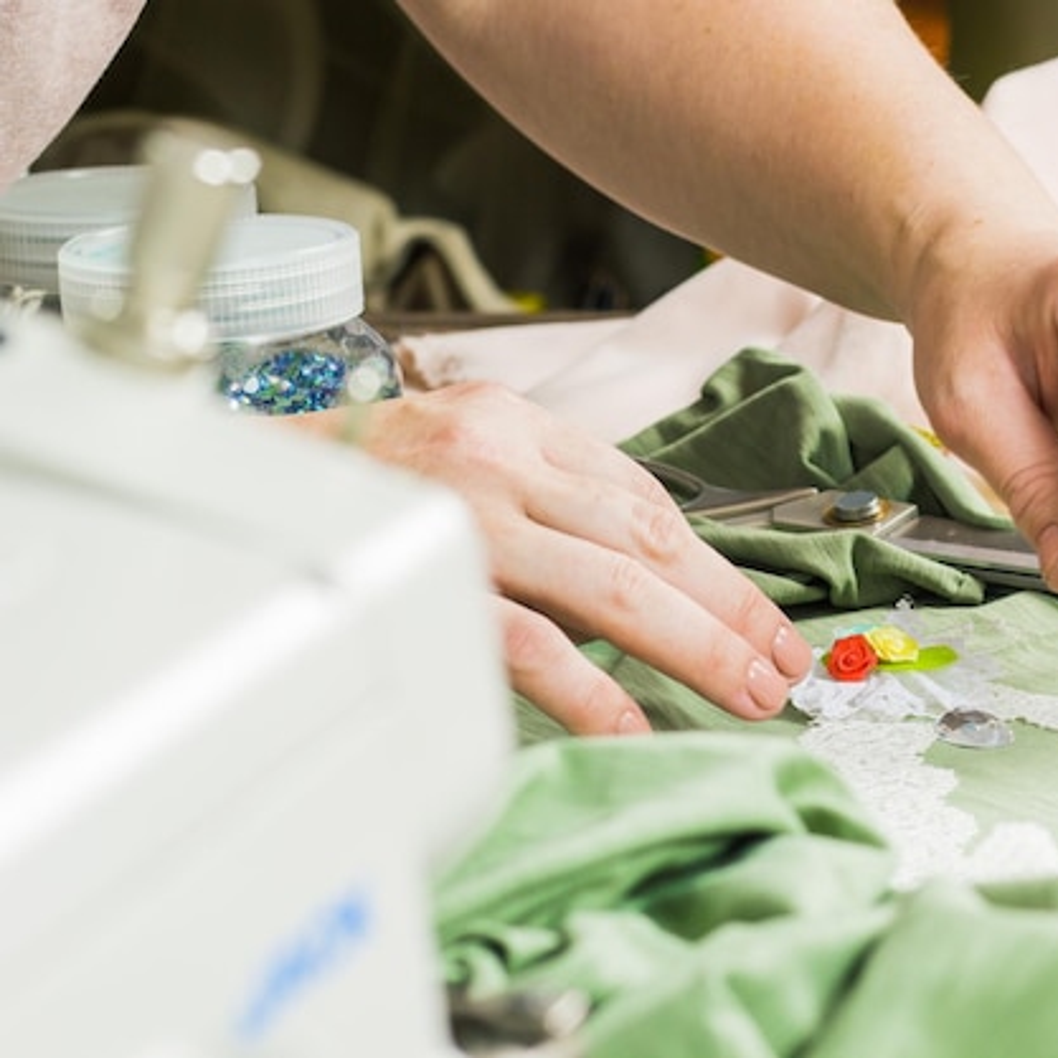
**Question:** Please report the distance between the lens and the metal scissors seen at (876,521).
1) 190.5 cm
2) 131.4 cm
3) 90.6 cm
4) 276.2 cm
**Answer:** 3

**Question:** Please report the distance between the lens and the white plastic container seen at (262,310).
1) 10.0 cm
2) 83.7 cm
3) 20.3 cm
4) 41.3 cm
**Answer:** 2

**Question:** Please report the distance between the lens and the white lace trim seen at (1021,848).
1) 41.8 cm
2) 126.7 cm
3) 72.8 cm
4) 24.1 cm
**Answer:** 3

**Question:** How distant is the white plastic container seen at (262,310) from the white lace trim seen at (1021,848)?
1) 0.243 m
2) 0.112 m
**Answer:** 1

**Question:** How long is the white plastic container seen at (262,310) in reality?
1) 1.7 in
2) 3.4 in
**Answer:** 2

